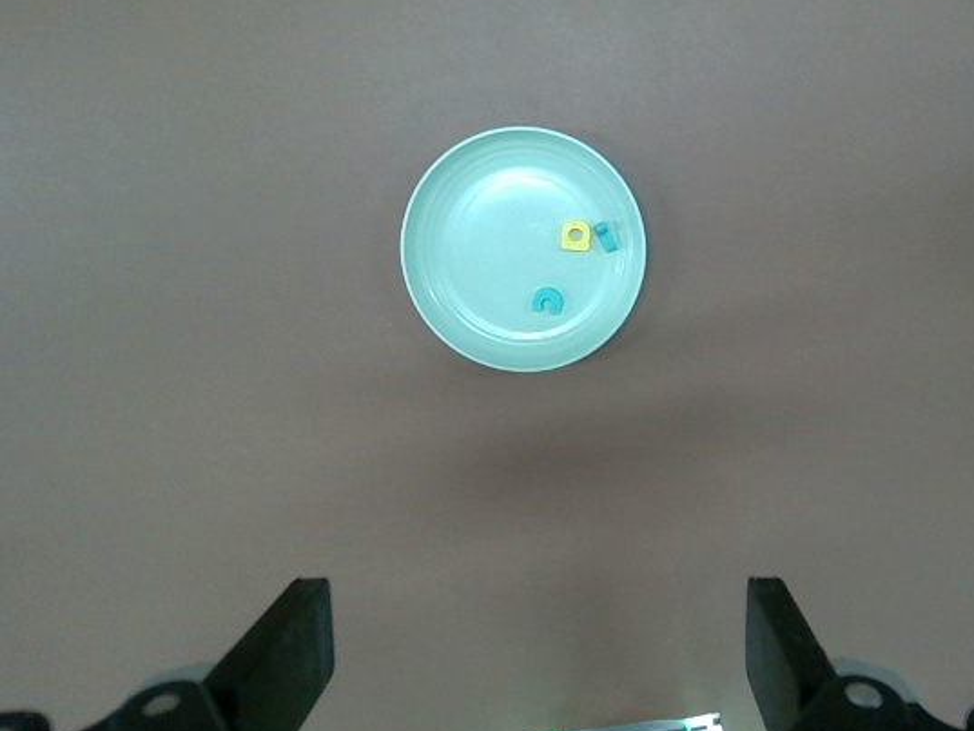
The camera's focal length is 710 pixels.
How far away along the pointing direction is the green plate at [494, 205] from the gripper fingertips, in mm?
423 mm
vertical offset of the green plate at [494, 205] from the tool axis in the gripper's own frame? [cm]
up 12.5 cm
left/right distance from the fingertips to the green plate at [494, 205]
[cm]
left 6.5 cm
